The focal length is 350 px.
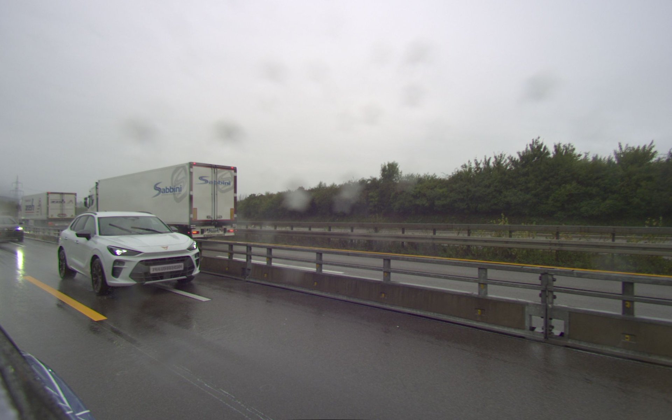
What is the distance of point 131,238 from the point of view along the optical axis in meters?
7.46

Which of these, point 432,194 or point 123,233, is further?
point 432,194

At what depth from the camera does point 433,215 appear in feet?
130

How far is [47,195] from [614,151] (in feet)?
181

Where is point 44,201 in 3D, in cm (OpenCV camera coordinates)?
(-3096, -73, 3771)

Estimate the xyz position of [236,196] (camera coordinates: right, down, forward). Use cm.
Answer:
(-451, -58, 1660)

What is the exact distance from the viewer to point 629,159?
29.3 meters

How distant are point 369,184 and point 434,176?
417 inches

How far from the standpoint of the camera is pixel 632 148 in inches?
1178

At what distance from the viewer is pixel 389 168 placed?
45.7 meters

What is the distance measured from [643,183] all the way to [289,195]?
4481 centimetres

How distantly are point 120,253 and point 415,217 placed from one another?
3664cm

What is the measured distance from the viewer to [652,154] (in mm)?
28567

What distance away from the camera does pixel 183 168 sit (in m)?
17.0

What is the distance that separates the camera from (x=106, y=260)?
686 centimetres

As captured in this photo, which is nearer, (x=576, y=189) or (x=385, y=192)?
(x=576, y=189)

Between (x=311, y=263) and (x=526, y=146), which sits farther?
(x=526, y=146)

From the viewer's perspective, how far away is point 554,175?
31977 millimetres

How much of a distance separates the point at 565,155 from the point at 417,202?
14797 mm

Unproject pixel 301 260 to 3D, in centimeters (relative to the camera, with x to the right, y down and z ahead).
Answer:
(-99, 167, 1167)

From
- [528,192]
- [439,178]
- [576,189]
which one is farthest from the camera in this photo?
[439,178]

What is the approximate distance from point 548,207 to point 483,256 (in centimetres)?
2438

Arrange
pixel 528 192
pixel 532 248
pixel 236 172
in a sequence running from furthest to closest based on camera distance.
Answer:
pixel 528 192, pixel 236 172, pixel 532 248
